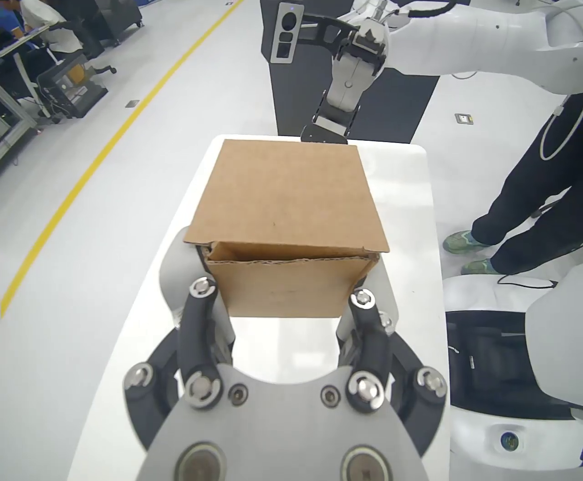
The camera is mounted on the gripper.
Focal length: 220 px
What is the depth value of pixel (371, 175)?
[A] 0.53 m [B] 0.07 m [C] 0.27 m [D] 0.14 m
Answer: [A] 0.53 m
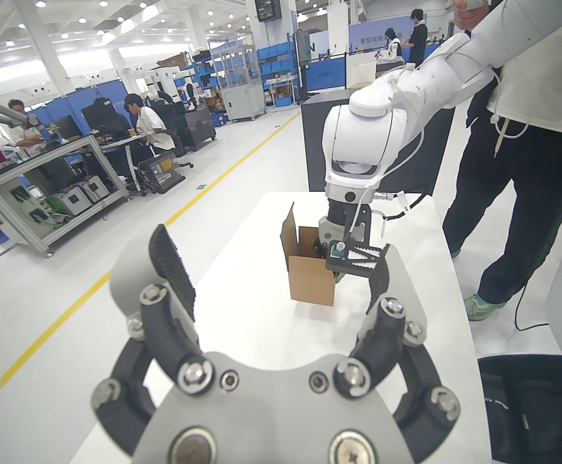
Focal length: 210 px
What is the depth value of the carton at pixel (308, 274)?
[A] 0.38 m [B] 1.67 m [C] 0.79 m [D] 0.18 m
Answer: [A] 0.38 m
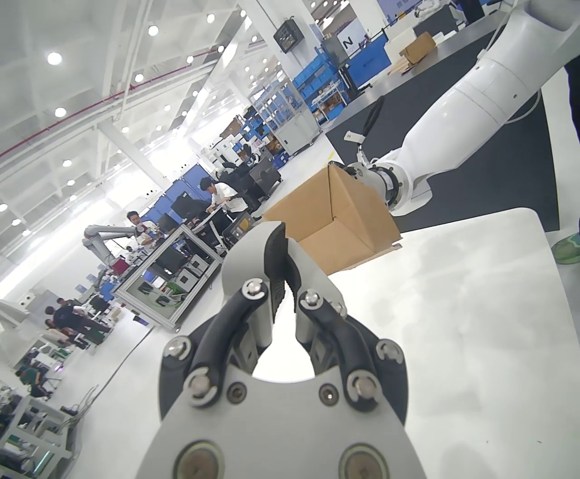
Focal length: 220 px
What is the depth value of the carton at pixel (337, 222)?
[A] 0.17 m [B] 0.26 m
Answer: [A] 0.17 m
